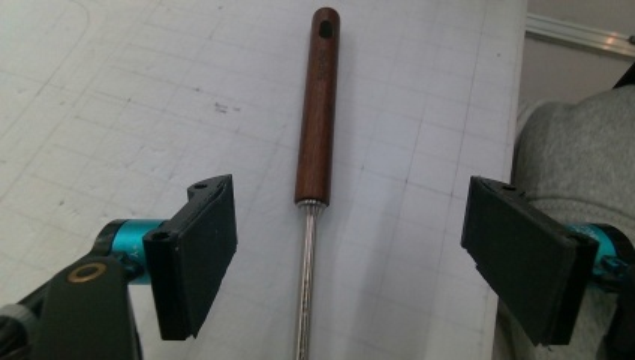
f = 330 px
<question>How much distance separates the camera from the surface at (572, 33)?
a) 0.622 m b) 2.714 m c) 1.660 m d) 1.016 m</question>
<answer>d)</answer>
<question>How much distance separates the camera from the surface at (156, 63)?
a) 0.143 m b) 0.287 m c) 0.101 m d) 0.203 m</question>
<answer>d)</answer>
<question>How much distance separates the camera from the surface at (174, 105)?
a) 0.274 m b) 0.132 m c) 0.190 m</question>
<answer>c)</answer>
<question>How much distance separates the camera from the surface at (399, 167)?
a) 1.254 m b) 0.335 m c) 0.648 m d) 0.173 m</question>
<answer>d)</answer>
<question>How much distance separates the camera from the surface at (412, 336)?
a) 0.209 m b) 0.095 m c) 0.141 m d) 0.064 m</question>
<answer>c)</answer>
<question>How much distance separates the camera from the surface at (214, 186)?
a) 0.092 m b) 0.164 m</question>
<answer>a)</answer>
